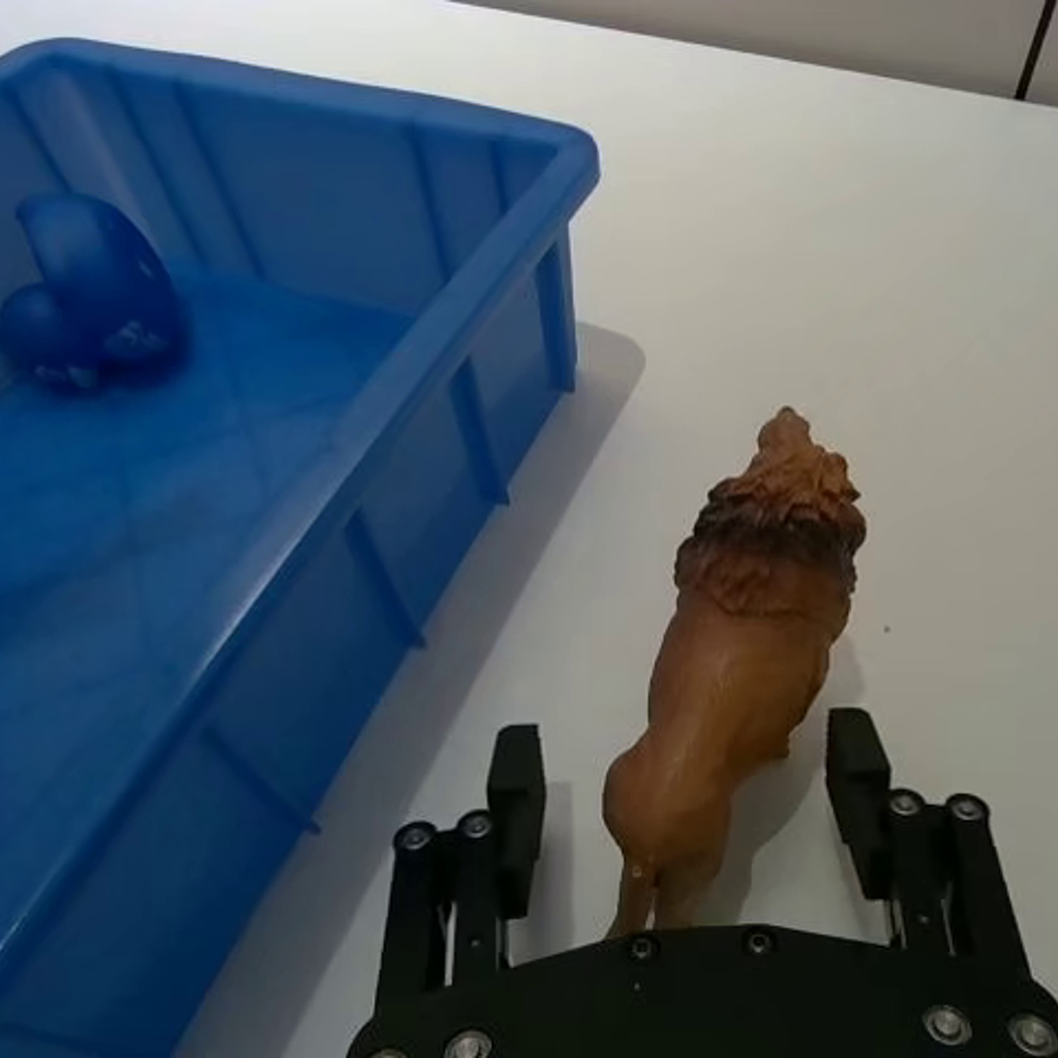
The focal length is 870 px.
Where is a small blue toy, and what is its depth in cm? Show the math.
Pixel: (102, 307)
Endpoints: (79, 386), (112, 206)
Span in the image = √((112 - 79)² + (386 - 206)²) = 183 px
Physical span ≈ 5.3 cm
Depth = focal length · physical span / span in the image = 870 · 5.3 / 183 = 25.2 cm
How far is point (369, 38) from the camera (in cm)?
41.4
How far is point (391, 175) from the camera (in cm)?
24.0
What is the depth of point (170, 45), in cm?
41.0
